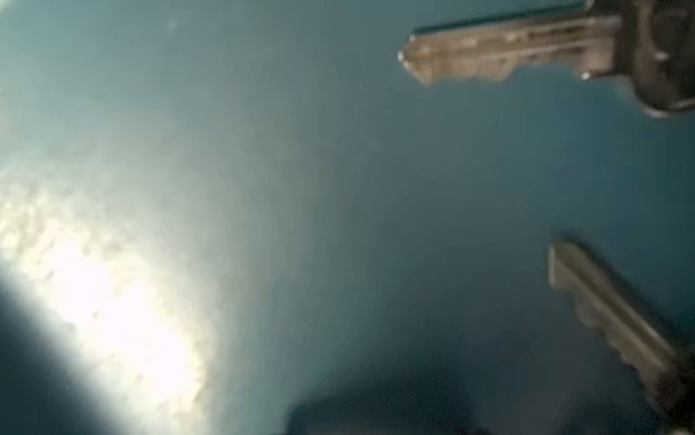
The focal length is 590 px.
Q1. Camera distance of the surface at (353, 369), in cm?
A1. Approximately 9.7 cm.

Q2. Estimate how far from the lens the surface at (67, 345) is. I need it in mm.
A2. I'd say 96 mm.

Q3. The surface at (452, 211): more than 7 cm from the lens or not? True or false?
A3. True.

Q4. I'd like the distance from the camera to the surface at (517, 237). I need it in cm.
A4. It's about 9.3 cm away.

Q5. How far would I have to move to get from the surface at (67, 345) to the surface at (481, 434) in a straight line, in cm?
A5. Roughly 6.6 cm in a straight line.

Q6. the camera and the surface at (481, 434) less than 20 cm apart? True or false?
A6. True.

